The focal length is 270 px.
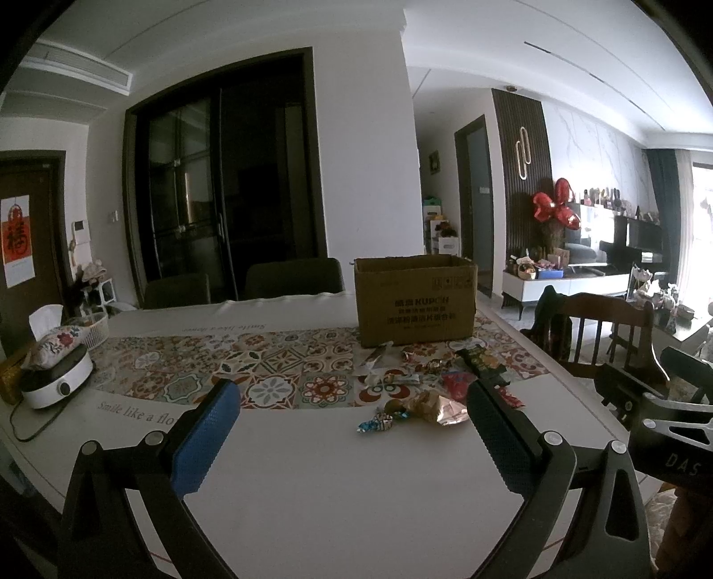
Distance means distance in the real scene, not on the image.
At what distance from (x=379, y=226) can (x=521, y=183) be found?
1776 millimetres

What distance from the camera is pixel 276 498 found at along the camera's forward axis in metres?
0.225

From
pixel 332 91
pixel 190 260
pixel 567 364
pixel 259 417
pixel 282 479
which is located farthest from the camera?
pixel 190 260

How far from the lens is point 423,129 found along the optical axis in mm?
3455

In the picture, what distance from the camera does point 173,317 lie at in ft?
2.680

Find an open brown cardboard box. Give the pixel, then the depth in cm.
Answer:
[415, 301], 49.7 cm

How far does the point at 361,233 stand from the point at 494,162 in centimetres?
185.8

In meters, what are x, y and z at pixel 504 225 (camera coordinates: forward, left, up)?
(2.372, -1.507, 0.780)

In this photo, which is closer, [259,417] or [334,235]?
[259,417]

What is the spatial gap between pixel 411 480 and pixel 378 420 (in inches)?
3.74

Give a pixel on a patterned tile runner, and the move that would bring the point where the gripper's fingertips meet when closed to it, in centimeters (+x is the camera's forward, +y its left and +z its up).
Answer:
(201,370), offset (35.2, 30.8, -10.1)

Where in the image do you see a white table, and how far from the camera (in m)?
(312, 468), 0.268 m

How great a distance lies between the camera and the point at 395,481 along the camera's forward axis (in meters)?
0.244

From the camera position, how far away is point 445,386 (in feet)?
1.286

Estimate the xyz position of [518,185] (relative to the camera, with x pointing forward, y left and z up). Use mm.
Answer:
(2181, -1640, 1167)

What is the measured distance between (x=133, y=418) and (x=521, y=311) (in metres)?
2.708

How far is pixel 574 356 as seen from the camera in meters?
0.582

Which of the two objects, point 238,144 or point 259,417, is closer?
point 259,417

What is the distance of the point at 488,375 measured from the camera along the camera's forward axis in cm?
38.0

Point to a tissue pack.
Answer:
[58,347]

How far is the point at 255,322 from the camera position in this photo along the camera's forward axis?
2.354ft
